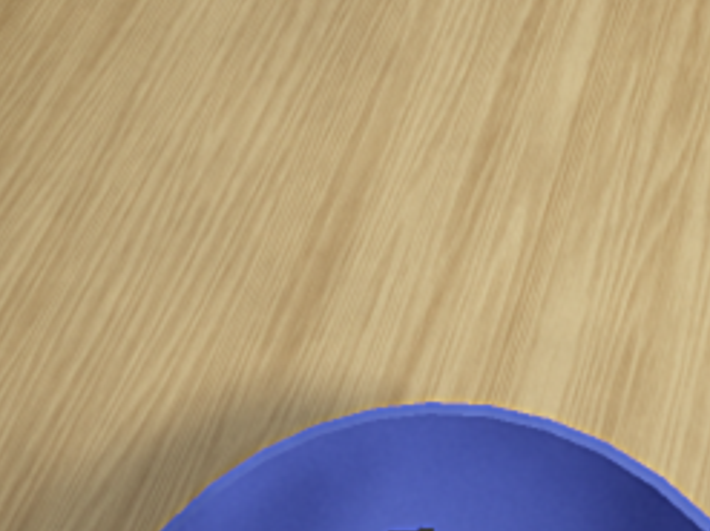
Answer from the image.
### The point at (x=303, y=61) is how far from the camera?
About 14.9 inches

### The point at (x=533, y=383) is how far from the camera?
About 11.1 inches

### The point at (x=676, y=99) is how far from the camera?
About 12.6 inches

